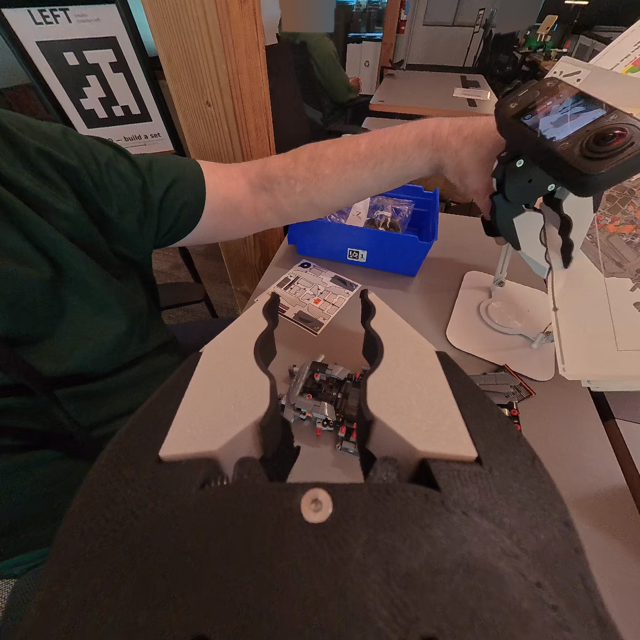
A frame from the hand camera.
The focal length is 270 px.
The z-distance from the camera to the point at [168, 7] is 49.9 centimeters.
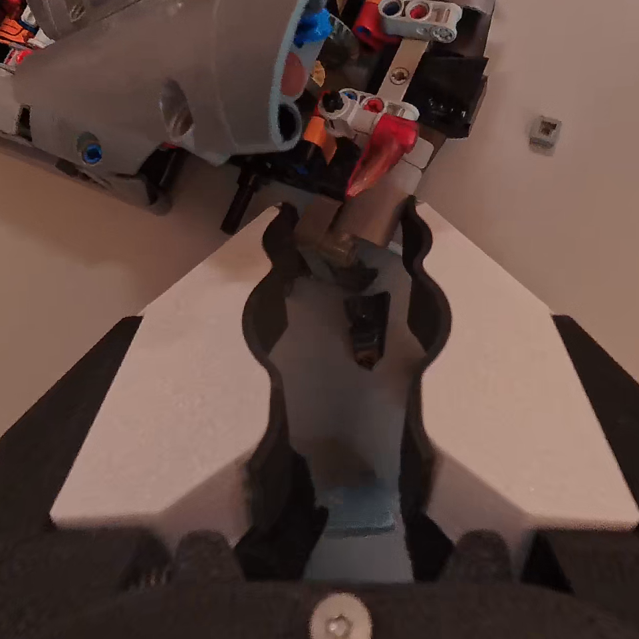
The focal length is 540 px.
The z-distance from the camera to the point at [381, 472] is 16.5 centimeters.
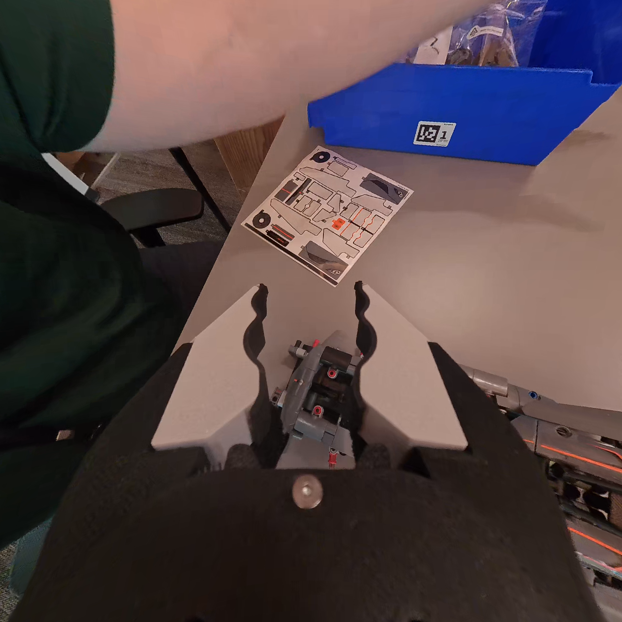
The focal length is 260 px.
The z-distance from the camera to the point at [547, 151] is 29.0 centimeters.
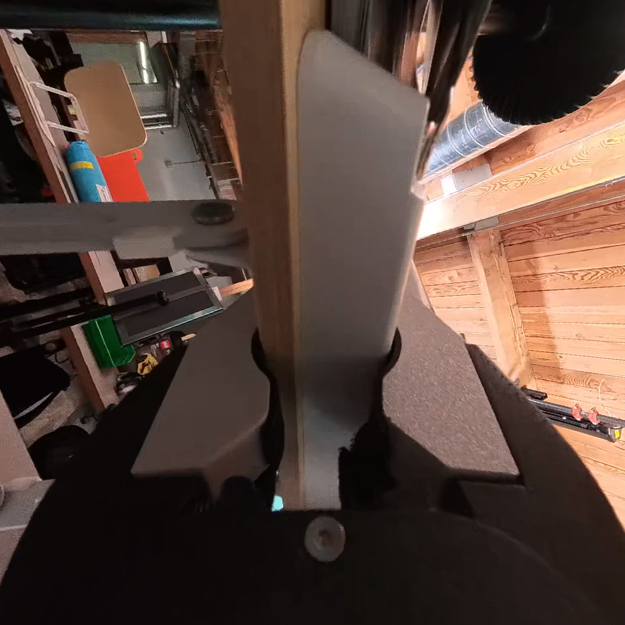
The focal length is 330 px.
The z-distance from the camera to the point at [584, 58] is 66.9 centimeters.
